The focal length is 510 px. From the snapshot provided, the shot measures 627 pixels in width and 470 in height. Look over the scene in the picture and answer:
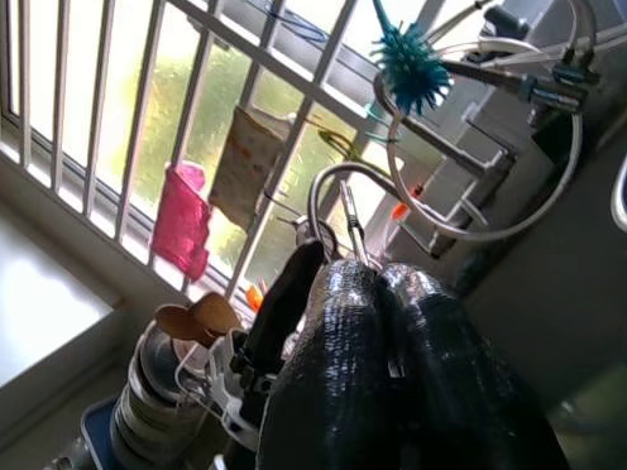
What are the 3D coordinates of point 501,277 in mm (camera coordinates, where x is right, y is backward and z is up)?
(240, -637, -54)

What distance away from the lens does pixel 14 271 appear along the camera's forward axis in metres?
1.217

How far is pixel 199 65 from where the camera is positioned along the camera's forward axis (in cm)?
88.0

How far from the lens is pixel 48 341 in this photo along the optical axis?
113.4 cm

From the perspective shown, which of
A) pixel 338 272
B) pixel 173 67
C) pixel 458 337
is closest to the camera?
pixel 458 337

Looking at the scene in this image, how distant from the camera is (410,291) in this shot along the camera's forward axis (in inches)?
3.13

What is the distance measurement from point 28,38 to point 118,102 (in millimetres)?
230

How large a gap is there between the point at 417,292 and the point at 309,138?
77.3 cm

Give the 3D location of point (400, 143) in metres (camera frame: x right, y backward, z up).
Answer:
(0.121, -0.713, 0.129)

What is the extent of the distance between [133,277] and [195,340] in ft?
1.325

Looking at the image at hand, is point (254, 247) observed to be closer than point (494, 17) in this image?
No

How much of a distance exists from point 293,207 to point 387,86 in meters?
0.442

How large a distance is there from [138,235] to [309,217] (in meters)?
0.660

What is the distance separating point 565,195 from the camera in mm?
561

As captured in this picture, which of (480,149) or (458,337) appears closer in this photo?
(458,337)

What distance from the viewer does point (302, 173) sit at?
872 mm

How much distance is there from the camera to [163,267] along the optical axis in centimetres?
116.4

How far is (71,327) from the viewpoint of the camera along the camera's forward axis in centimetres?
117.3

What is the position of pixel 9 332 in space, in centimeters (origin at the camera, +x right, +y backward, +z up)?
(-66.4, -111.5, -21.5)

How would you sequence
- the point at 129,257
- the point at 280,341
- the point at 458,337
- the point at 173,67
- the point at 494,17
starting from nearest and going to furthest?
1. the point at 458,337
2. the point at 280,341
3. the point at 494,17
4. the point at 173,67
5. the point at 129,257

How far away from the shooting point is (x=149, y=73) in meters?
0.943

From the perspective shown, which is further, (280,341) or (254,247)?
(254,247)

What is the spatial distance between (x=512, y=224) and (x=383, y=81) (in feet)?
0.888
